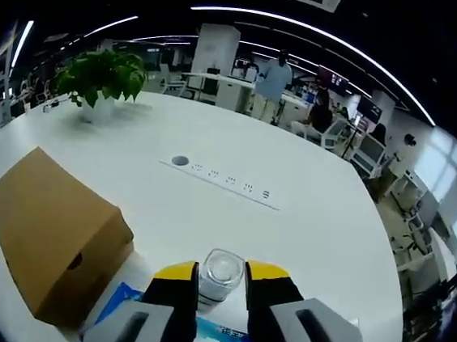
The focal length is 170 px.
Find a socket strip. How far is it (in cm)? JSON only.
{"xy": [228, 182], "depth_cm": 37.4}
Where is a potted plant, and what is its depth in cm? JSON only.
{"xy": [95, 79], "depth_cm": 35.1}
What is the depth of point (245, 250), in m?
0.254
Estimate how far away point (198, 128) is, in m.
0.566
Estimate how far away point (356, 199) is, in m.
0.463
